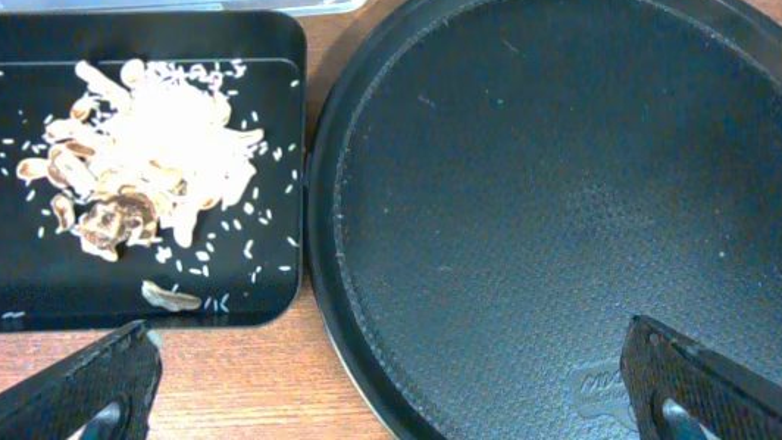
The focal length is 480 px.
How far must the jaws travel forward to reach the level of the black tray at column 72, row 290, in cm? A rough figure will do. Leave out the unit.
15
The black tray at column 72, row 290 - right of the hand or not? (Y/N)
N.
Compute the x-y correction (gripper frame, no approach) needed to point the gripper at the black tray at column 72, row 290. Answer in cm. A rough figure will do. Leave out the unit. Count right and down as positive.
(-19, 11)
